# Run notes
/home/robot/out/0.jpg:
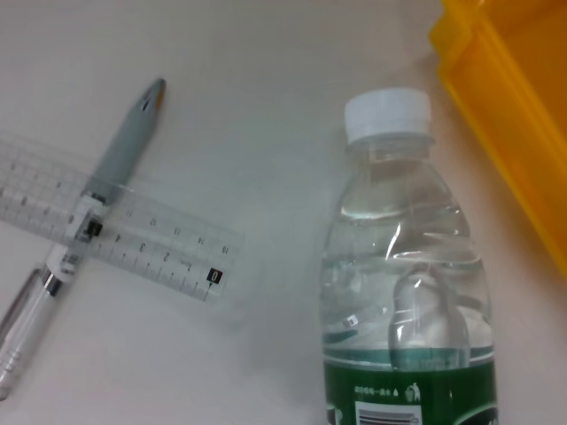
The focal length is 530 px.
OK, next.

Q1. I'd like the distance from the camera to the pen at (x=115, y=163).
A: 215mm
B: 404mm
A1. A

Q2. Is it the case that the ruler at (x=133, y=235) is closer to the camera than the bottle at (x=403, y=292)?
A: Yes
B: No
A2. B

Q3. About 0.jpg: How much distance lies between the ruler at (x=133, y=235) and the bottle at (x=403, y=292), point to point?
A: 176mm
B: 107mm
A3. B

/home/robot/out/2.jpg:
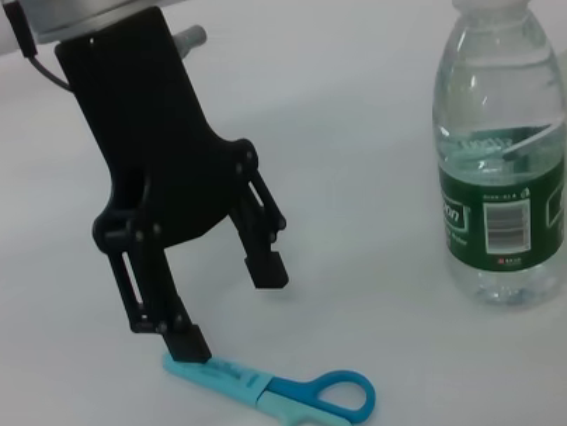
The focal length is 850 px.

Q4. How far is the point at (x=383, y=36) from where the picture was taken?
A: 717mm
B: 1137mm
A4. A

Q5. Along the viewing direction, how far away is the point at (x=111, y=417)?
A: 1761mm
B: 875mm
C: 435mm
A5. C

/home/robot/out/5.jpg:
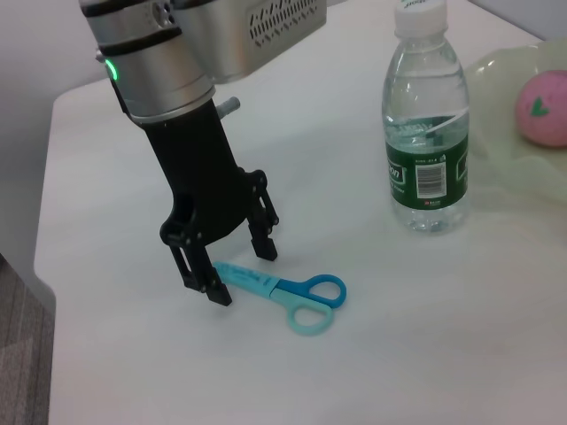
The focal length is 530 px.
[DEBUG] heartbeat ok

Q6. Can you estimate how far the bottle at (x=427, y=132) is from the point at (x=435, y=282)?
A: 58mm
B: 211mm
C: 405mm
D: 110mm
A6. D

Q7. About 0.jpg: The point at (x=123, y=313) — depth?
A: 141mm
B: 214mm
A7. B

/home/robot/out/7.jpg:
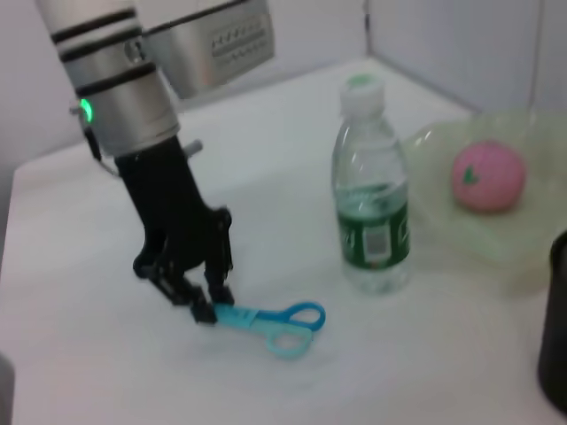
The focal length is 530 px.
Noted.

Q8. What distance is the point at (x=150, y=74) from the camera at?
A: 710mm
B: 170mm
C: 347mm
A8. C

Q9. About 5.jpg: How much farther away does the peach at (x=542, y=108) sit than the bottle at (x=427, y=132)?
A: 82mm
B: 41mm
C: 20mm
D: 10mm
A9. A

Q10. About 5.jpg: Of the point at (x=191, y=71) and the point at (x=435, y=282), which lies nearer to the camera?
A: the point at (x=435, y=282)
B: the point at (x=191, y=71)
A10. B

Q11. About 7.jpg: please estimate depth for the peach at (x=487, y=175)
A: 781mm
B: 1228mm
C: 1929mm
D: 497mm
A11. D

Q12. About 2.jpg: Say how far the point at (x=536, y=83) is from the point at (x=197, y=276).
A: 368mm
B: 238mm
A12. B

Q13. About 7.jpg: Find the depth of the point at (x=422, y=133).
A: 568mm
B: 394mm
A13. A

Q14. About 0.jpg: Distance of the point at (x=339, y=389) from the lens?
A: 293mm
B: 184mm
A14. B

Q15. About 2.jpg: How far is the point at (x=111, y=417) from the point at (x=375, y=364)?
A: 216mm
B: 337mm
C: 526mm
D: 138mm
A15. D

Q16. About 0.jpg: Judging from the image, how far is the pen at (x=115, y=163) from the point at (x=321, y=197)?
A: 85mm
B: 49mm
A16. A

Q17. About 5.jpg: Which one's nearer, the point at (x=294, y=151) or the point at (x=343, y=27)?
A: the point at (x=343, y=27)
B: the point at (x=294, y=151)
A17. B

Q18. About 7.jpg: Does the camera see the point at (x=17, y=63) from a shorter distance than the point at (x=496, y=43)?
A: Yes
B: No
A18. B

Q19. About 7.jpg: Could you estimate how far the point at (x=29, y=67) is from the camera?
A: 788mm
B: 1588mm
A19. A

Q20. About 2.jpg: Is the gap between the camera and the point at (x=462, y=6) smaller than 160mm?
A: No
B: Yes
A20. A

